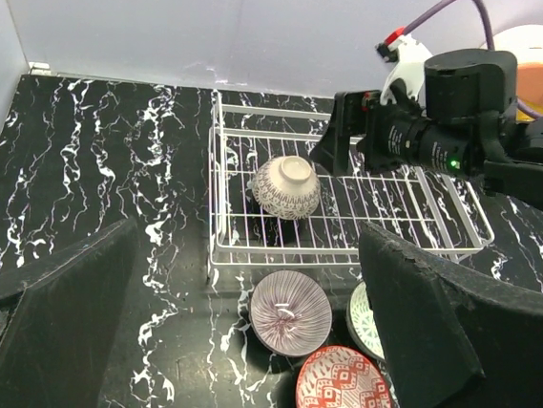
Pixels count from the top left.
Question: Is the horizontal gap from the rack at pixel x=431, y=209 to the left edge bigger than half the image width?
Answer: yes

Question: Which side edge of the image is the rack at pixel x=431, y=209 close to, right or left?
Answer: right

